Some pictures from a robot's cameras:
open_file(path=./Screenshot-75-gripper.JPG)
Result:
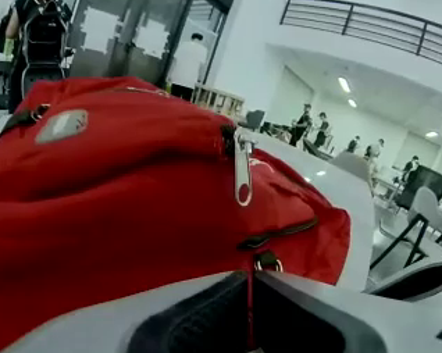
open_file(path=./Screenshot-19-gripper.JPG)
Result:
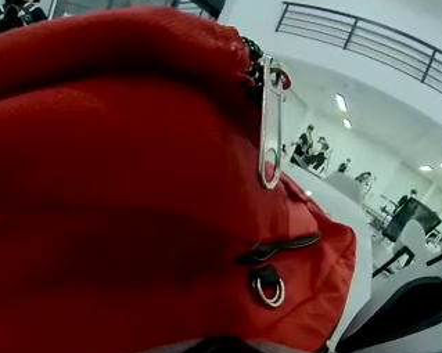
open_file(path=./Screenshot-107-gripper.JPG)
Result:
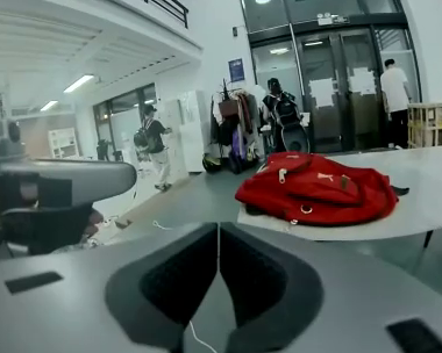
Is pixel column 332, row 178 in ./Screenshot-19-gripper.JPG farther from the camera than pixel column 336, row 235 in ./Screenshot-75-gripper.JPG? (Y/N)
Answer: Y.
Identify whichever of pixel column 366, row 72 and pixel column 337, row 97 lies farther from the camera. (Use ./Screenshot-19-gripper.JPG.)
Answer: Pixel column 337, row 97.
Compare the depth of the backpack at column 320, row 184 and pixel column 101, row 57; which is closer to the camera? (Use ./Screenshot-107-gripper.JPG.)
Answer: The backpack at column 320, row 184.
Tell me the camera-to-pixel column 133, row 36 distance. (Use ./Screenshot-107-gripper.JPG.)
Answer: 1.69 m.
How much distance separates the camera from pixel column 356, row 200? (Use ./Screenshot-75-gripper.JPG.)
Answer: 0.53 m.
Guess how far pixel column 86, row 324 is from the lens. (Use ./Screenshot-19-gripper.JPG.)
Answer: 0.06 m.
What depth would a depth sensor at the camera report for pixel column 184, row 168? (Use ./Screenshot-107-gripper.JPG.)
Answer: 3.66 m.
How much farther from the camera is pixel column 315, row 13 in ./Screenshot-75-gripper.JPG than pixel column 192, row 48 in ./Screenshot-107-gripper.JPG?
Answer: 0.75 m.
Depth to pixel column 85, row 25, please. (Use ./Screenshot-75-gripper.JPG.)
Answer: 2.13 m.
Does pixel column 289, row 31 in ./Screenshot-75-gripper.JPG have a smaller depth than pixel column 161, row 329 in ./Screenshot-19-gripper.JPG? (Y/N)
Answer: N.
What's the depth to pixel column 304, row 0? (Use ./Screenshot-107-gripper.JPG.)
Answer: 2.21 m.
